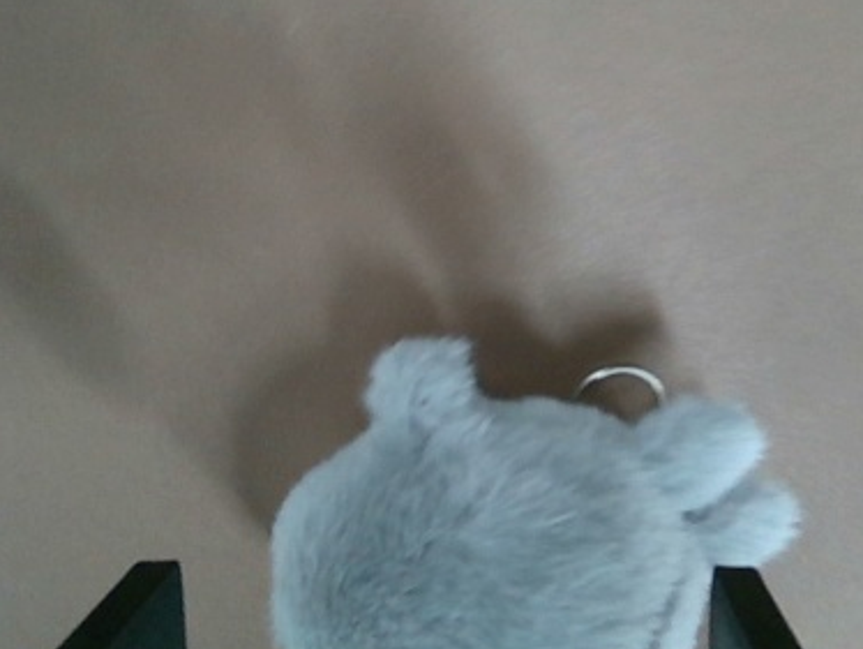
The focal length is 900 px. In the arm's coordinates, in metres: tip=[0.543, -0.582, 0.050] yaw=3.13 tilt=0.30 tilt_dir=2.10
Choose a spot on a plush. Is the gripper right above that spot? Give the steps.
Plush: at (497, 601)
Spot straight below the gripper: (447, 616)
Error right in the picture ≈ 0.009 m
Error up in the picture ≈ 0.007 m
Picture right, in the arm's axes = (cos(yaw), sin(yaw)) = (cos(3.13), sin(3.13)) = (-1.000, 0.012)
Picture up, in the arm's axes = (-sin(yaw), cos(yaw)) = (-0.012, -1.000)
Move = error right · picture right + error up · picture up = 0.009 · (-1.000, 0.012) + 0.007 · (-0.012, -1.000) = (-0.009, -0.007) m
New position = tip + move = (0.543, -0.582) + (-0.009, -0.007) = (0.534, -0.589) m
Distance to move = √((-0.009)² + (-0.007)²) = 0.011 m
Lined up (within 0.02 m)? 0.011 < 0.02, so yes
